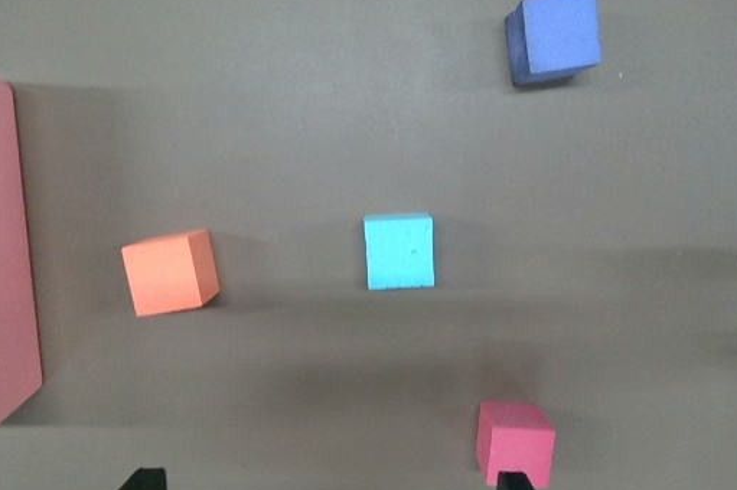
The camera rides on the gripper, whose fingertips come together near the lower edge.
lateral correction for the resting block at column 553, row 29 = Right
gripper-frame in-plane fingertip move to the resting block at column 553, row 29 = Right by 0.157 m, then up by 0.232 m
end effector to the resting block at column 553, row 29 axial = 0.302 m
